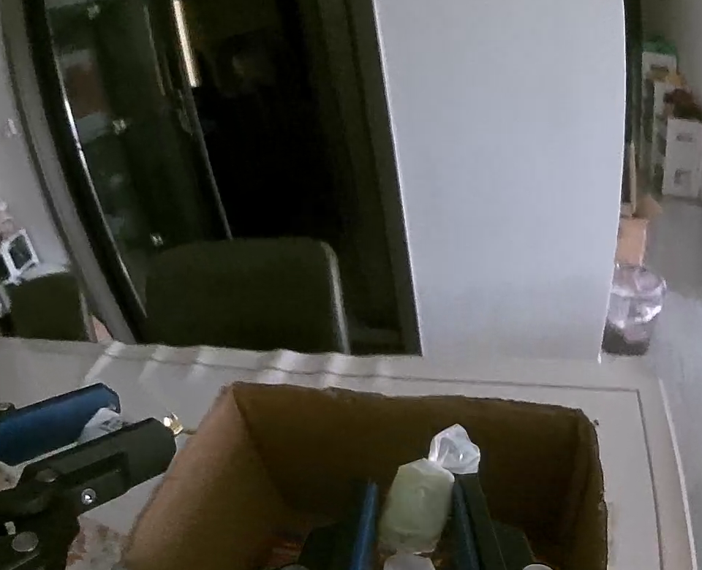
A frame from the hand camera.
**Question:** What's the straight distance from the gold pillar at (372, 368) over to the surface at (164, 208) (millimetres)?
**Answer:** The camera can't see the gold pillar from here.

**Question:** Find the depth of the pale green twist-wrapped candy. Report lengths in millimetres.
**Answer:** Approximately 110 mm.

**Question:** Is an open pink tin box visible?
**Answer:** Nope.

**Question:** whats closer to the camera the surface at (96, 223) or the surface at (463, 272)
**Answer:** The surface at (463, 272) is the nearer one.

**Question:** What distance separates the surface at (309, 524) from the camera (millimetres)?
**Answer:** Close to 334 mm.

